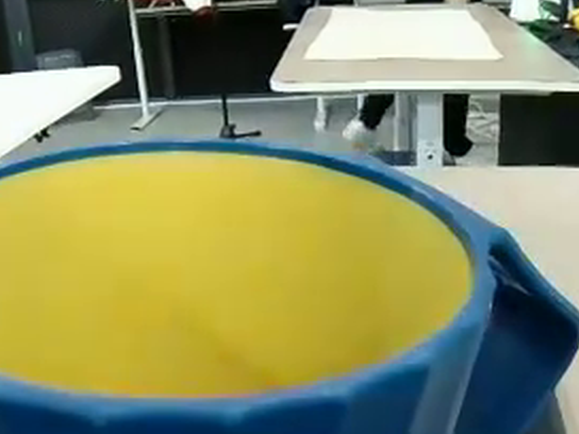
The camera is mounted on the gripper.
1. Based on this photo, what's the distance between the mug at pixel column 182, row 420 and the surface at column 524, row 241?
about 0.414 m
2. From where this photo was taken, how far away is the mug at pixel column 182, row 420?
about 0.060 m
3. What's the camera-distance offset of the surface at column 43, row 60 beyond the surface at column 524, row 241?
about 4.260 m
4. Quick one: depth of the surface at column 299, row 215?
about 0.126 m
